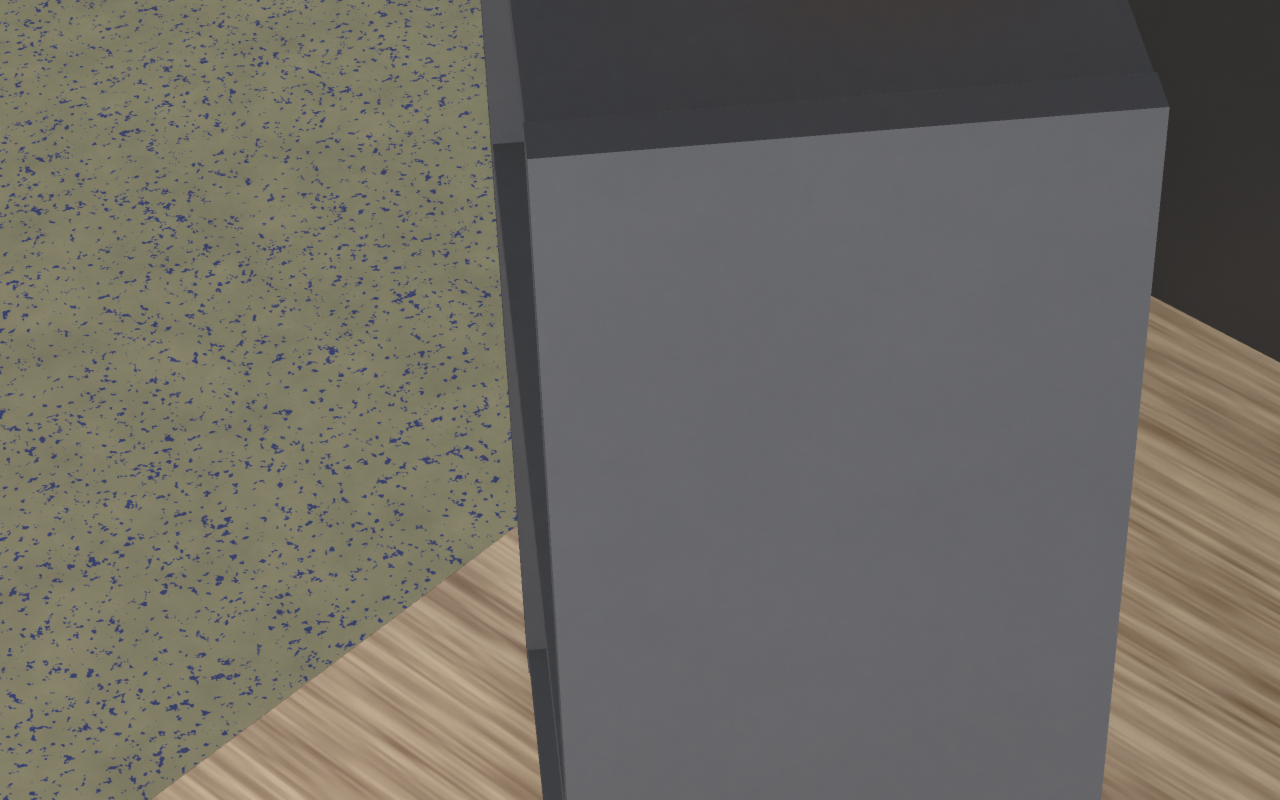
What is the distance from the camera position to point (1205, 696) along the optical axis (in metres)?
1.38

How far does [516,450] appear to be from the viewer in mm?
1319

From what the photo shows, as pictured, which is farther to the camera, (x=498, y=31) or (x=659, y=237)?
(x=498, y=31)

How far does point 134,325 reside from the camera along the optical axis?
2.97m

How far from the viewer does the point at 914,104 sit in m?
0.79

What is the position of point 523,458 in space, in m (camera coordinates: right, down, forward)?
(-0.046, 0.023, 1.322)

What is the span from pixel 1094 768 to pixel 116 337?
6.932ft

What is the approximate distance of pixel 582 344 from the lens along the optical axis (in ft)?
2.67

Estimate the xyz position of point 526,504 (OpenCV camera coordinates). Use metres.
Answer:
(-0.046, 0.042, 1.339)

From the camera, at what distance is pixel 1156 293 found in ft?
5.16

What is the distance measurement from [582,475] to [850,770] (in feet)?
0.46

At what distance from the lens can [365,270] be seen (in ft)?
9.91

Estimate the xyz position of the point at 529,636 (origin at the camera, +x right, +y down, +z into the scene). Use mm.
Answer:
(-46, 98, 1389)

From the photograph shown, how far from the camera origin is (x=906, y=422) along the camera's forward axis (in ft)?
2.76

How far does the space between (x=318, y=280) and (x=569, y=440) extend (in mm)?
2196

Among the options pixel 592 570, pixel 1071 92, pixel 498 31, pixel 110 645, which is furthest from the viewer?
pixel 110 645

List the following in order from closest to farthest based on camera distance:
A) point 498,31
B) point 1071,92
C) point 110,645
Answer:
point 1071,92
point 498,31
point 110,645

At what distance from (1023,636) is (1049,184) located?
155 millimetres

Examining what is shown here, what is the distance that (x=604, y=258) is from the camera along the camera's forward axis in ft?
2.62

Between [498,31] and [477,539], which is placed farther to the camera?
[477,539]

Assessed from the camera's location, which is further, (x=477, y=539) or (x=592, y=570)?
(x=477, y=539)

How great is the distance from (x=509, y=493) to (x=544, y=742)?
56.83 inches

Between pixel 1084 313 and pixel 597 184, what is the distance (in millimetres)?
130
